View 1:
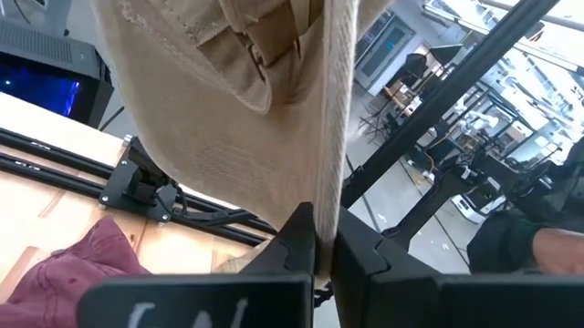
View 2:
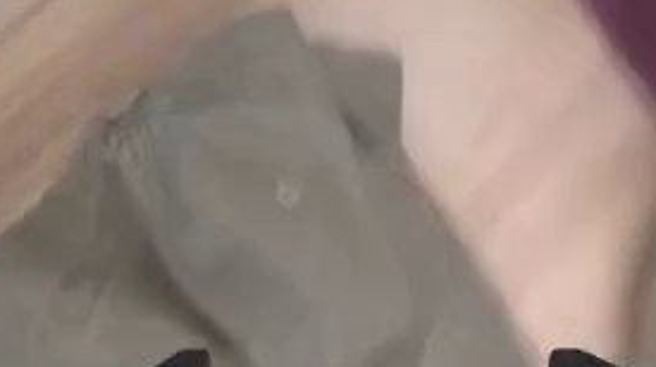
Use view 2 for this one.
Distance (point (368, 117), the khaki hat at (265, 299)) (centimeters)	9.0
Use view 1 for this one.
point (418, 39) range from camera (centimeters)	499.9
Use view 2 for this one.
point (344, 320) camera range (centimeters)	23.2
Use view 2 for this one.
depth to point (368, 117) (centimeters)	29.3
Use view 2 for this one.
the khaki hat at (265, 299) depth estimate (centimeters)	23.5
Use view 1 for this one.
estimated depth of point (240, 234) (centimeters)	66.9
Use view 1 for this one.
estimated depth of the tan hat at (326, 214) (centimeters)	8.3
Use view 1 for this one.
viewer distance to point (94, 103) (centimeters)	113.5
